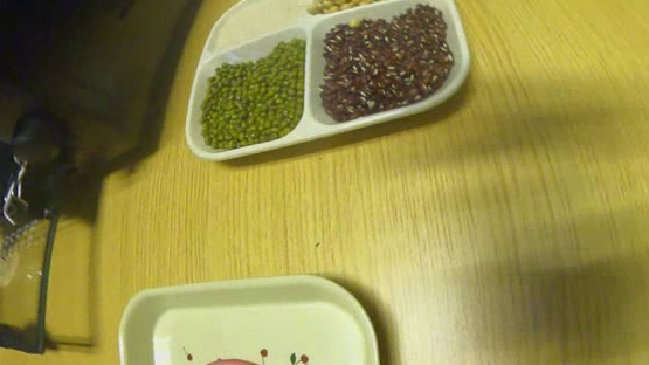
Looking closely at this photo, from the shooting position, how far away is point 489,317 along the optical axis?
4.63 inches

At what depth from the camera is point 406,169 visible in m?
0.16

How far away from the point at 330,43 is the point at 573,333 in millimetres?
190

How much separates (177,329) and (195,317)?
0.02 meters

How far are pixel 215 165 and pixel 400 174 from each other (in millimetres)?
107

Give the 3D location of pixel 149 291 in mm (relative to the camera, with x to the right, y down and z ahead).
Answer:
(-97, 61, 178)

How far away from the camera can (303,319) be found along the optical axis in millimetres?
147

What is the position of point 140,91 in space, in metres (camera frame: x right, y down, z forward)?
(-0.128, -0.077, 0.233)

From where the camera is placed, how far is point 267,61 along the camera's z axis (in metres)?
0.21

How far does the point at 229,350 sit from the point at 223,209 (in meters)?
0.08

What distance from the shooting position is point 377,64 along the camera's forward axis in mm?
168

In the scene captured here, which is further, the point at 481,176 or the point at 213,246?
the point at 213,246

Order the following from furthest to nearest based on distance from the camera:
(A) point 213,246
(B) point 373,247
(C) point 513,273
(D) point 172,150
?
1. (D) point 172,150
2. (A) point 213,246
3. (B) point 373,247
4. (C) point 513,273

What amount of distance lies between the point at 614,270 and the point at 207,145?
0.20 m

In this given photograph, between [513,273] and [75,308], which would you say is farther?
[75,308]

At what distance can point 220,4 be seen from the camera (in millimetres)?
293

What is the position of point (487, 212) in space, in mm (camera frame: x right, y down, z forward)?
(62, 11, 134)

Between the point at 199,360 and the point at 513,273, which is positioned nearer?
the point at 513,273

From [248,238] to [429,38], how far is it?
0.14m

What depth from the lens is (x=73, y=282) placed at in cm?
24.8

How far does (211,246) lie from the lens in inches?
7.36

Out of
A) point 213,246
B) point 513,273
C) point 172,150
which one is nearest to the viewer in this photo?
point 513,273

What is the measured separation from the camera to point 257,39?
8.29 inches
